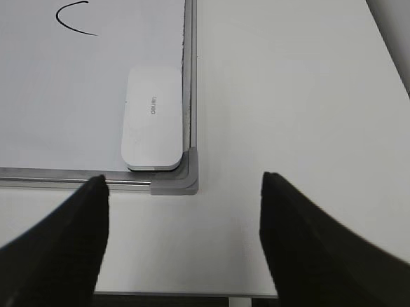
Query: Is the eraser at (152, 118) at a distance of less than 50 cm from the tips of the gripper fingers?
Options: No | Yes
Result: Yes
